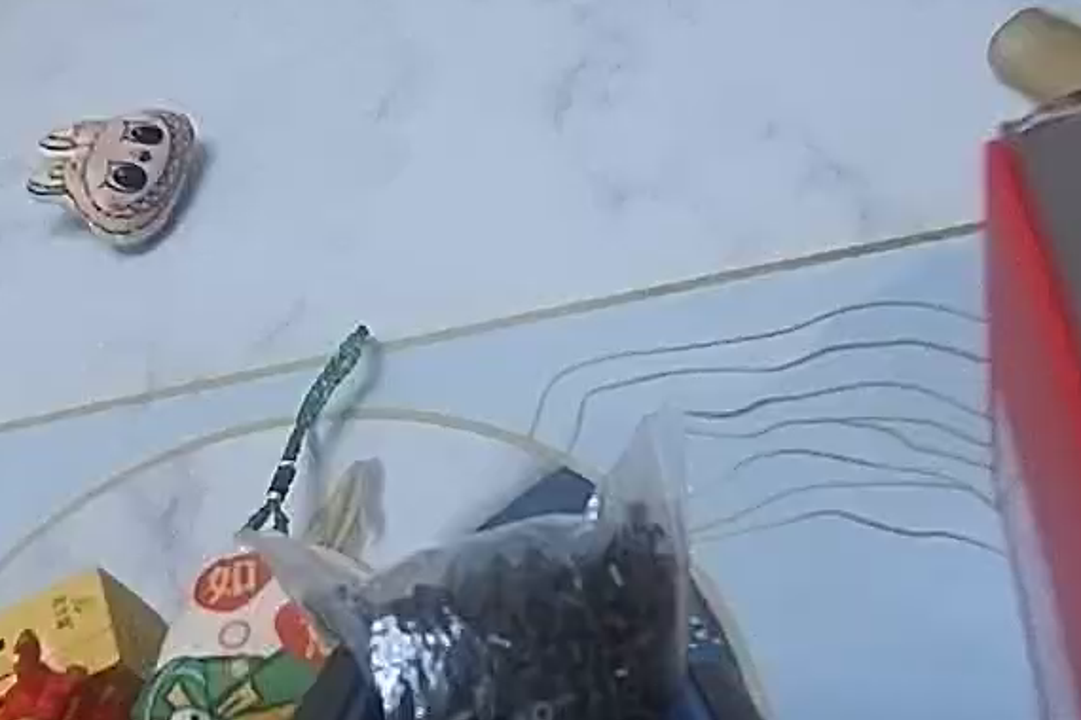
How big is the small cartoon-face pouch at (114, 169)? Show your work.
Physical span ≈ 4.8 cm
Edge pixels: (80, 224), (153, 108)
Apparent span = √((153 − 80)² + (224 − 108)²) = 137 px
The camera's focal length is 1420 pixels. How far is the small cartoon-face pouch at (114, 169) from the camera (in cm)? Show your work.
Distance = focal length × physical span / apparent span = 1420 × 4.8 / 137 = 49.8 cm
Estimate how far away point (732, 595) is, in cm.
33.1
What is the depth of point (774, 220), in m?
0.406
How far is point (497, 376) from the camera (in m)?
0.395
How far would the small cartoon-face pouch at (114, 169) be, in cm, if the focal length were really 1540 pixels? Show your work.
Distance = focal length × physical span / apparent span = 1540 × 4.8 / 137 = 54.0 cm
